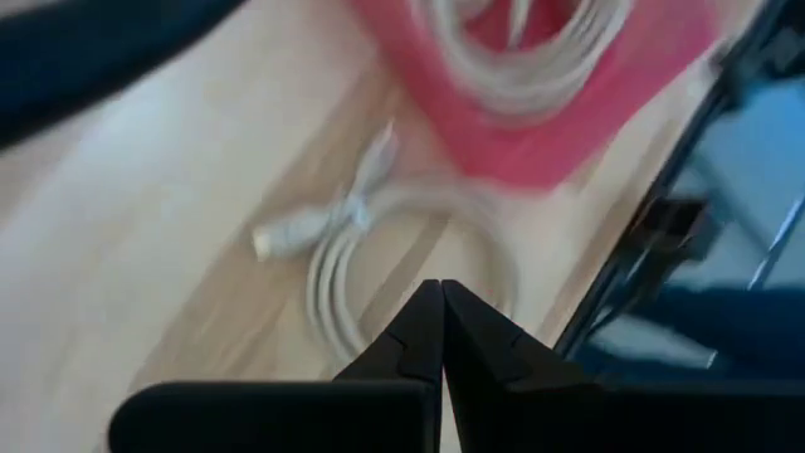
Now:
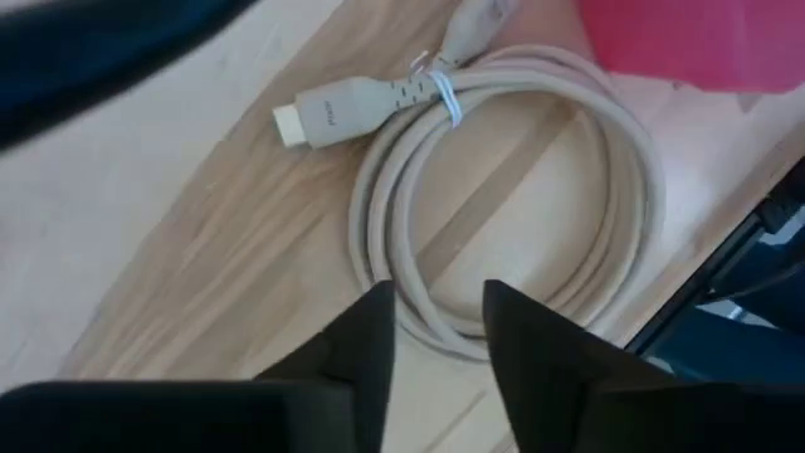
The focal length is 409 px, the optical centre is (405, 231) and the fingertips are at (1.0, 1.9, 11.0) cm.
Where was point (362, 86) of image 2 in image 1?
[305, 213]
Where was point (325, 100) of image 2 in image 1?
[282, 226]
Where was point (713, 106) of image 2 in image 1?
[553, 196]
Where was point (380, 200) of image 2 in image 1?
[325, 279]
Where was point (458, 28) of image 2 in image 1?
[366, 165]
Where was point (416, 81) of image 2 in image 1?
[339, 203]
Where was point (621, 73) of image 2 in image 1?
[481, 183]
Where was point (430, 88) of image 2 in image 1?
[348, 208]
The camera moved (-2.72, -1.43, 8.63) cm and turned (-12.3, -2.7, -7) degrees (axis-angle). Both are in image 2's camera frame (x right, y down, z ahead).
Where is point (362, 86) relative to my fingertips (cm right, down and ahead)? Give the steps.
Match in image 1: (305, 213)
Lens distortion: small
Without the rotation = (305, 213) rotated by (12.3, 2.7, 7) degrees = (330, 112)
Parallax in x = 330 - 362 = -32 px
Pixels from centre = 330 - 405 = -75 px
Depth = (focal length * move right - pixels from centre * move ahead) / parallax = (409 * (-2.72) - (-75) * 8.63) / (-32) = (-1112.48 - (-647.25)) / (-32) = -465.23 / (-32) = 14.5 cm
Right of the camera = (x - centre x) * depth / focal length = (362 - 405) * 14.5 / 409 = -1.5 cm
Down from the camera = (y - centre y) * depth / focal length = (86 - 231) * 14.5 / 409 = -5.1 cm
From the fingertips = (right, down, depth) - fingertips = (-1.5, -5.1, 14.5) - (1.0, 1.9, 11.0) = (-2.5, -7.0, 3.5) cm
Between the fingers? no
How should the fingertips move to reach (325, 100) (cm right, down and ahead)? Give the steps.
Match in image 1: (282, 226)
Lens distortion: small, but the parallax is too slight for a reliable depth
Estimated depth: about 14.8 cm
Right of the camera = (x - centre x) * depth / focal length = (325 - 405) * 14.8 / 409 = -2.9 cm
Down from the camera = (y - centre y) * depth / focal length = (100 - 231) * 14.8 / 409 = -4.7 cm
From the fingertips = (right, down, depth) - fingertips = (-2.9, -4.7, 14.8) - (1.0, 1.9, 11.0) = (-3.9, -6.6, 3.8) cm
Between the fingers? no
